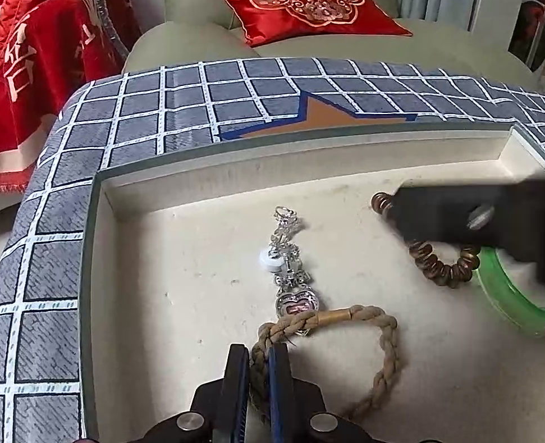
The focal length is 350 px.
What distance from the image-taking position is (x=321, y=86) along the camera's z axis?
305 mm

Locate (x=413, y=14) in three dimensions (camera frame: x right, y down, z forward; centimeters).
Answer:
(52.1, -78.2, 104.5)

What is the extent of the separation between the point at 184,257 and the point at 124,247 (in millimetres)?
33

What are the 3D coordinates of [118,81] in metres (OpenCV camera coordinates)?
(-0.156, -0.150, 0.313)

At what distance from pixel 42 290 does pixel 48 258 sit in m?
0.020

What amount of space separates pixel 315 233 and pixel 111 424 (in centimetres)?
12.6

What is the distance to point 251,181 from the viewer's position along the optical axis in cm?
18.9

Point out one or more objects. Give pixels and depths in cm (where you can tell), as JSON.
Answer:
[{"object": "braided rope bracelet", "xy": [386, 348]}, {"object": "heart pendant", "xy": [293, 264], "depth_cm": 15.6}, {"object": "cream tray", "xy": [201, 179], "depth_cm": 18.0}]

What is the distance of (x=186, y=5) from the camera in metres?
0.847

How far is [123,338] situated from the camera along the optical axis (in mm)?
128

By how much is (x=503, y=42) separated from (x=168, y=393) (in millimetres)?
1537

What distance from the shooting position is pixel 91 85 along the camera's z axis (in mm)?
314

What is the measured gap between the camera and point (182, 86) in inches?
11.80

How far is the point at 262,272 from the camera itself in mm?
156

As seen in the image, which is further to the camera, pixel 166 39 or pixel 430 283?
pixel 166 39

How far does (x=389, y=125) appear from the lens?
0.634ft

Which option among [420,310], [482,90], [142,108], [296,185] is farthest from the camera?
[482,90]

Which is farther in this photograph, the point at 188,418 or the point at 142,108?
the point at 142,108
